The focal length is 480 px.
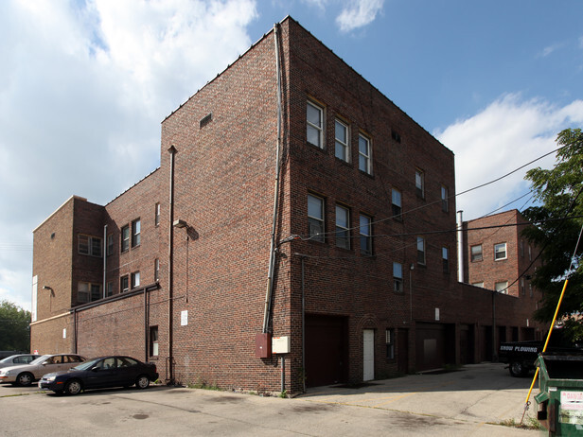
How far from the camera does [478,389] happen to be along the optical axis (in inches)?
603

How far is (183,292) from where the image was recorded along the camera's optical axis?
62.5 ft

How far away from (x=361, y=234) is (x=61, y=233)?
24211 mm

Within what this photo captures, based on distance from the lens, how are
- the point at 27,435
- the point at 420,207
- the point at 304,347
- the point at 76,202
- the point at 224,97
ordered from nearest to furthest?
the point at 27,435 < the point at 304,347 < the point at 224,97 < the point at 420,207 < the point at 76,202

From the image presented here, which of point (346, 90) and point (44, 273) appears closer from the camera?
point (346, 90)

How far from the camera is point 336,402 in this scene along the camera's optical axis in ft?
42.1

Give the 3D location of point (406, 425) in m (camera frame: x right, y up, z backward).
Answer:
(2.43, -4.36, -10.05)

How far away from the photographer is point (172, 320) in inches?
767

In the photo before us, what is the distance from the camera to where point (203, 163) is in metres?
19.1

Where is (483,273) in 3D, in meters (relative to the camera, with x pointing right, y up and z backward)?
(15.37, -4.43, -38.16)

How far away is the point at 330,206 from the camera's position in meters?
16.6

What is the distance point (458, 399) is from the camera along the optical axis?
519 inches

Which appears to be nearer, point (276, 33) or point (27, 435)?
point (27, 435)

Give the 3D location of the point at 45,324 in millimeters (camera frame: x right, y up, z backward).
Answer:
(-17081, -7401, -33095)

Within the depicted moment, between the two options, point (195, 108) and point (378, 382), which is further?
point (195, 108)

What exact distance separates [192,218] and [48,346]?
1997cm

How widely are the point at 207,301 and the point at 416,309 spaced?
9547 millimetres

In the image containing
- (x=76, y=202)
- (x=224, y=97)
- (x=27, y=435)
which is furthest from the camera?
(x=76, y=202)

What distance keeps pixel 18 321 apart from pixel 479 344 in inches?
2749

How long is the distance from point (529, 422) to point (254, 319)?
8166mm

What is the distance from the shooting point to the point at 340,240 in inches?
669

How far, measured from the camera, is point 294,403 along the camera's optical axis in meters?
12.8

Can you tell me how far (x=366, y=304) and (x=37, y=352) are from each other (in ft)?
89.1
